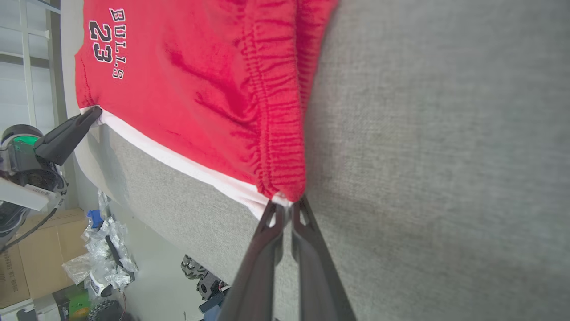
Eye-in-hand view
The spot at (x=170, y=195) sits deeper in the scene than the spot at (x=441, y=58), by 13.4 centimetres.
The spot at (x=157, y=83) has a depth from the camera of 16.1 centimetres.
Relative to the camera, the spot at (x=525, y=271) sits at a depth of 6.5 centimetres.
